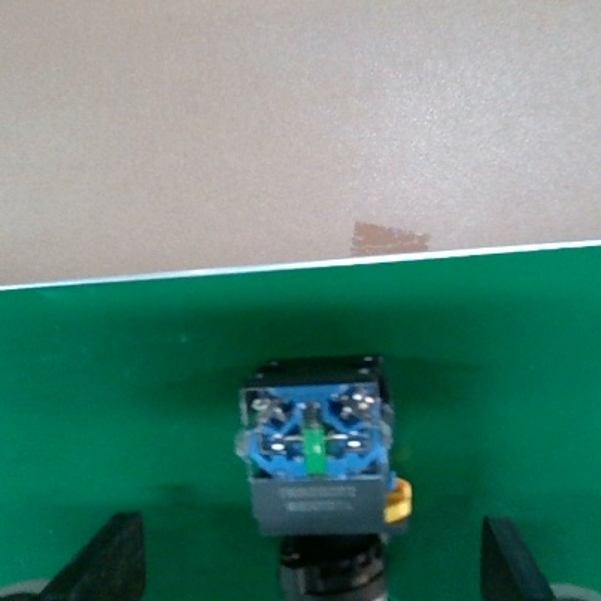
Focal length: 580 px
Question: by how far is the green-capped button seen at (x=319, y=482) above or below the gripper axis in the wrist cam image
A rough figure will do.
Answer: 0.02 m up

